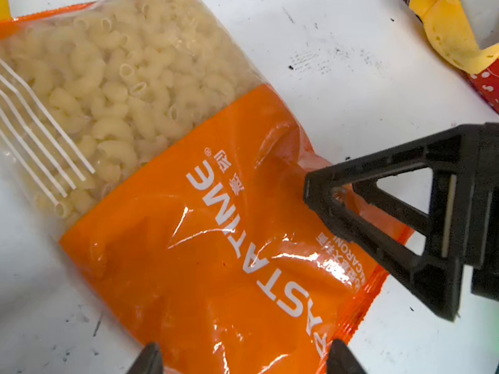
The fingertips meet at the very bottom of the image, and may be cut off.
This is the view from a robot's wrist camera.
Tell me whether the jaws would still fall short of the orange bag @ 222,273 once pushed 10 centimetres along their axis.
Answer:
no
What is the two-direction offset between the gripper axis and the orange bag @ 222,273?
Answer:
1.1 centimetres left; 4.4 centimetres down
